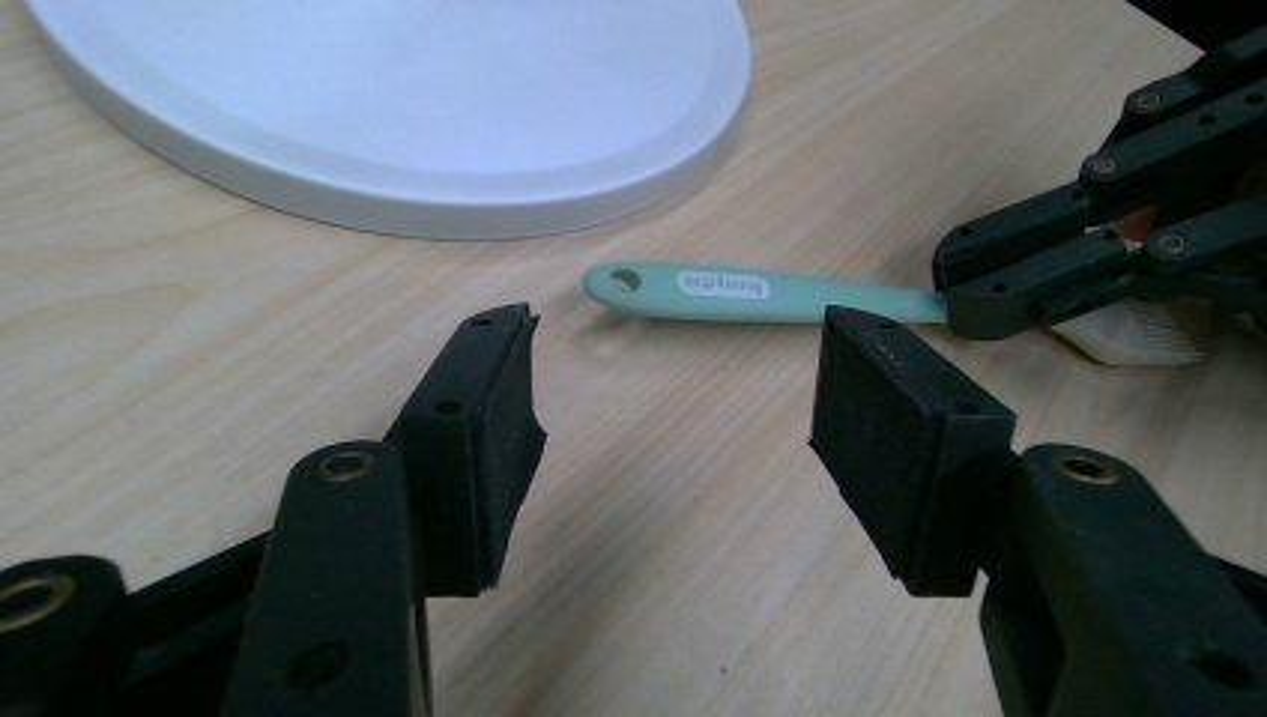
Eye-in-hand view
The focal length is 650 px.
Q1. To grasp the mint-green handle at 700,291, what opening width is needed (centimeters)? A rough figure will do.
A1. 1 cm

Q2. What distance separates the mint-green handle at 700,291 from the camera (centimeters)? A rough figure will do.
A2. 15 cm

